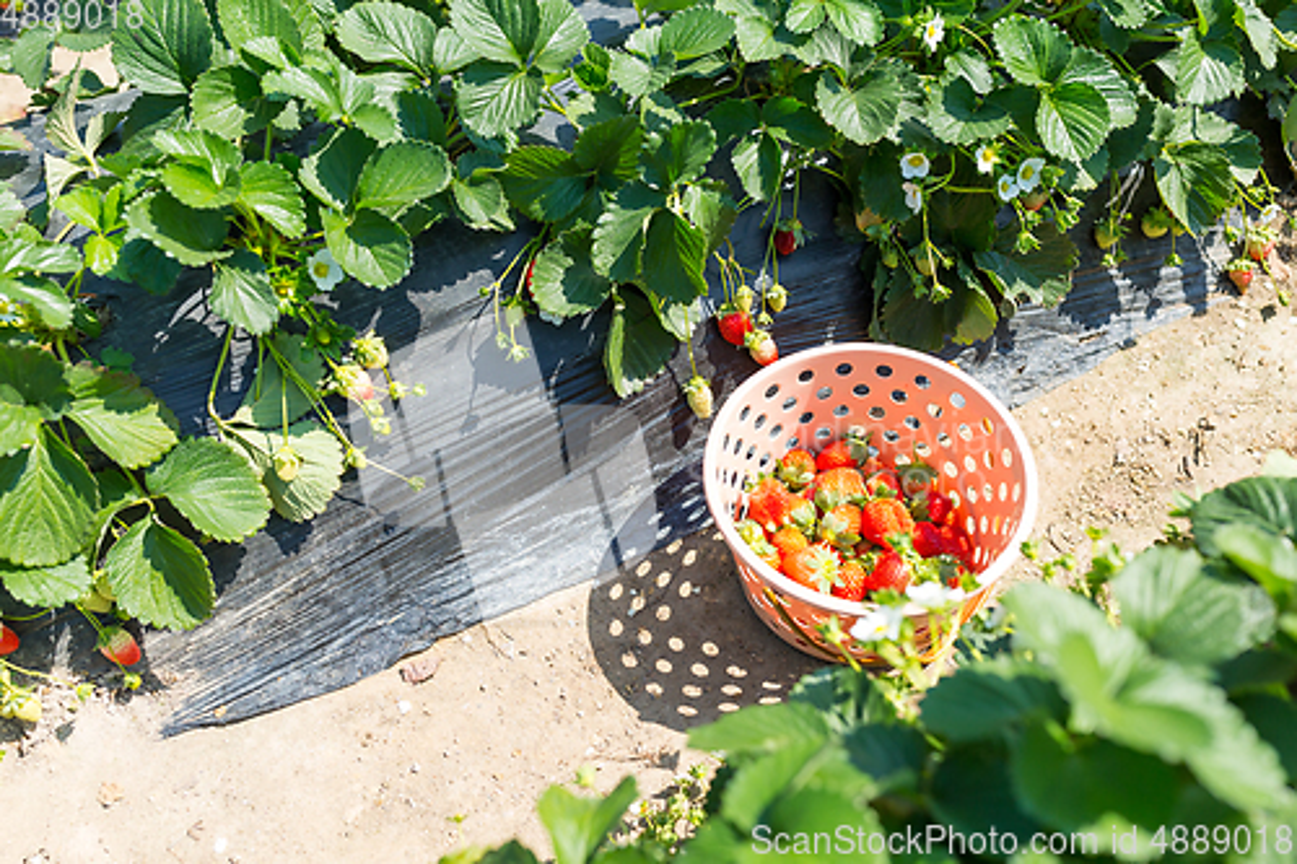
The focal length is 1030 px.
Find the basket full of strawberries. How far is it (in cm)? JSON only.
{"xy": [867, 489], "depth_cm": 82.4}
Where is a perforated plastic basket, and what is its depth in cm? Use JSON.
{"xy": [898, 437], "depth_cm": 84.8}
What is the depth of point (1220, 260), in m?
0.95
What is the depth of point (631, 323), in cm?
78.9
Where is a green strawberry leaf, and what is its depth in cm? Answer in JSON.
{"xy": [211, 489], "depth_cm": 70.0}
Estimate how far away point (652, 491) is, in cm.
84.2
